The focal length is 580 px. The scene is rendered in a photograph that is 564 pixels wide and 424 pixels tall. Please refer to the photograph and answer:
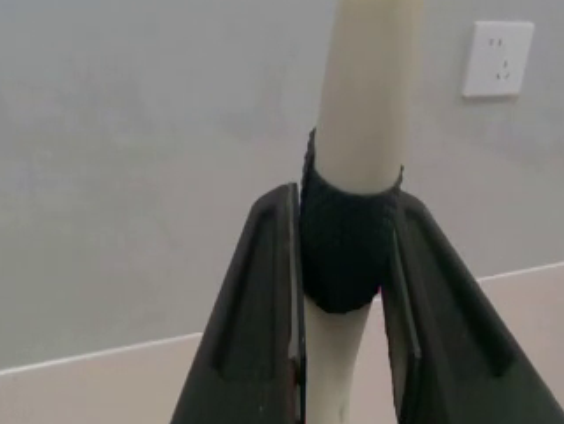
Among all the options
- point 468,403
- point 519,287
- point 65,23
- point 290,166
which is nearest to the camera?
point 468,403

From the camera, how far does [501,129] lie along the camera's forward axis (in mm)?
695

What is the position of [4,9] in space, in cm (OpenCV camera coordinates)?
(-21.4, -15.5, 44.9)

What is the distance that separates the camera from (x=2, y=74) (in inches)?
18.39

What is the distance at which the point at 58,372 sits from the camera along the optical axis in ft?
1.805

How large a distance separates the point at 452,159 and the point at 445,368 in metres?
0.647

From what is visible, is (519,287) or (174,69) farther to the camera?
(519,287)

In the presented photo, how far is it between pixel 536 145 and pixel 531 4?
0.597 ft

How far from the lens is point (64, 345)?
585 mm

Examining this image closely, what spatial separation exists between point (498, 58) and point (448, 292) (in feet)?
2.038

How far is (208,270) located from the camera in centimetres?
62.0

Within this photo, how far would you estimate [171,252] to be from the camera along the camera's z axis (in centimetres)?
59.5

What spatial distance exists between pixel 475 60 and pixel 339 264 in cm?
59.5

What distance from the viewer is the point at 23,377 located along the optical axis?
541 millimetres

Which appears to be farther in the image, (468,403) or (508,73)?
(508,73)

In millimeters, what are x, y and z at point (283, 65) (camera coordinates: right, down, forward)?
(2, -139, 556)

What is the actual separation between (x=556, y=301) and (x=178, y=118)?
563 mm

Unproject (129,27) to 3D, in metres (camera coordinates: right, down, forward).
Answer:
(-0.128, -0.154, 0.489)

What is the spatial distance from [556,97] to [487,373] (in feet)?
2.392

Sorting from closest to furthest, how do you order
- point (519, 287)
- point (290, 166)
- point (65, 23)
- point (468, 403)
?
point (468, 403) < point (65, 23) < point (290, 166) < point (519, 287)

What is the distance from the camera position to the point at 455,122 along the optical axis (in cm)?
66.4

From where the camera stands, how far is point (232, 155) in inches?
22.65
